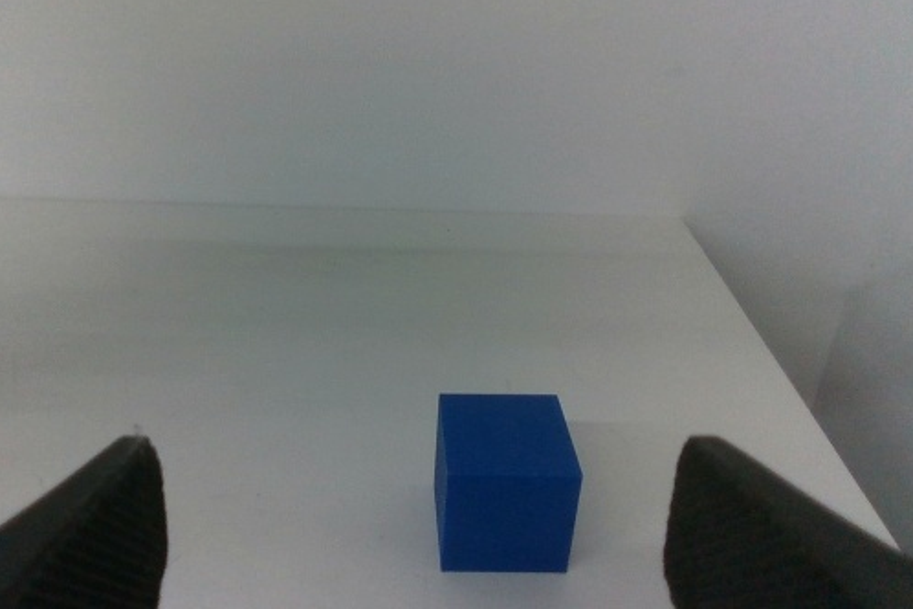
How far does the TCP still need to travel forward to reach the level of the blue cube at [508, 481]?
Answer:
About 16.1 centimeters along the axis.
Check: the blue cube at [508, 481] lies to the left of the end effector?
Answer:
No.
